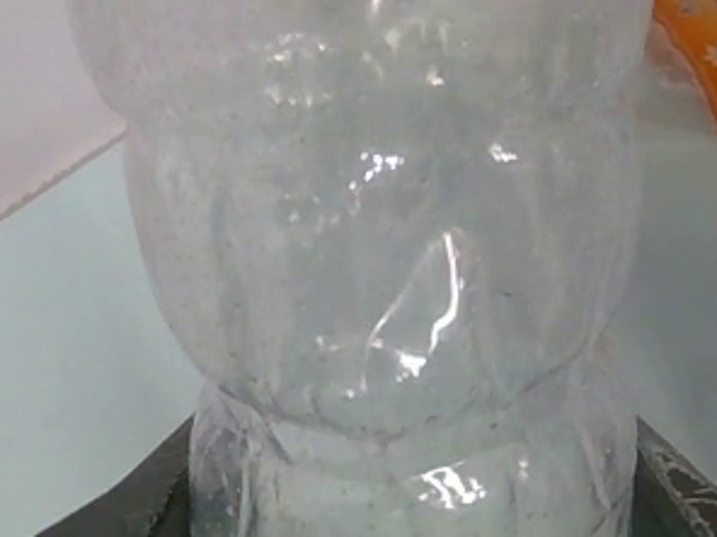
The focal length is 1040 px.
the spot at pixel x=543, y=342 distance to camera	9.4 cm
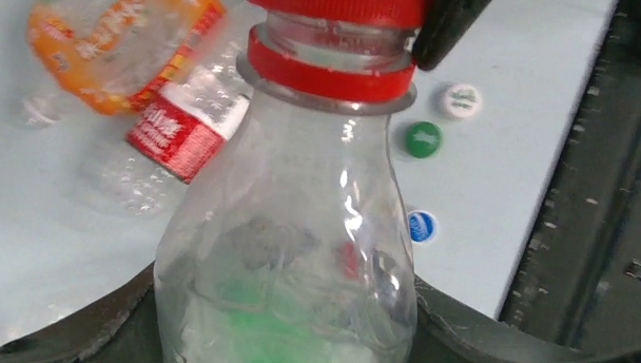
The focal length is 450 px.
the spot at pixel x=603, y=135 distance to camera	39.1 cm
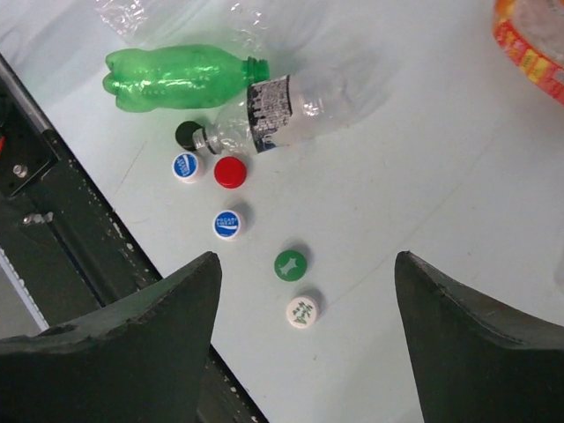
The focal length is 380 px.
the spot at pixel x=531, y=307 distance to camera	32.0 cm
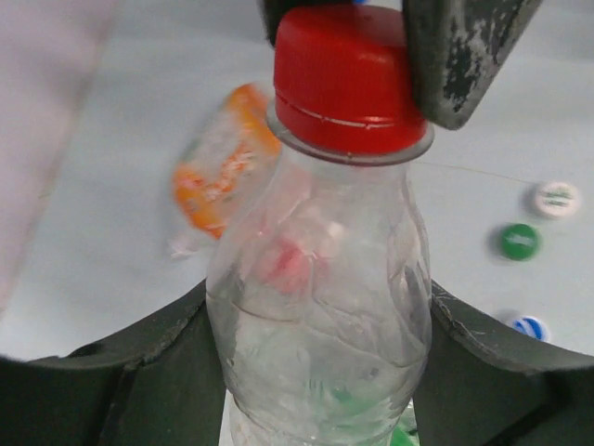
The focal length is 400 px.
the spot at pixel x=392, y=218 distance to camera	8.0 cm
